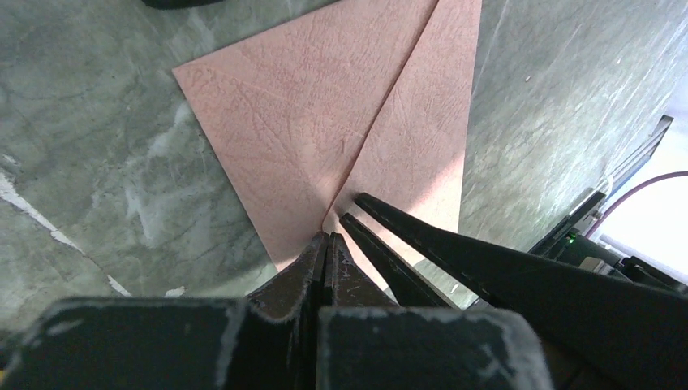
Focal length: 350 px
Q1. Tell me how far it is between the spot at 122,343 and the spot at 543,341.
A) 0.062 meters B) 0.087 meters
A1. B) 0.087 meters

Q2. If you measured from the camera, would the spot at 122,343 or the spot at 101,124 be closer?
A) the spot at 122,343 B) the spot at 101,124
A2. A) the spot at 122,343

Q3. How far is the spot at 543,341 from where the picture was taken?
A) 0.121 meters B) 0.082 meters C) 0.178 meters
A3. B) 0.082 meters

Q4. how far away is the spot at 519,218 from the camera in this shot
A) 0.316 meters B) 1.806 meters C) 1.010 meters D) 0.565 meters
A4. A) 0.316 meters

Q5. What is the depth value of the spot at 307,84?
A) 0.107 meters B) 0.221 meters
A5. A) 0.107 meters

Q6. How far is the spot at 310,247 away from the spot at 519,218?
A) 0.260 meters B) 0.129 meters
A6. A) 0.260 meters

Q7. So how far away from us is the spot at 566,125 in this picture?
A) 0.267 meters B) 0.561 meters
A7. A) 0.267 meters

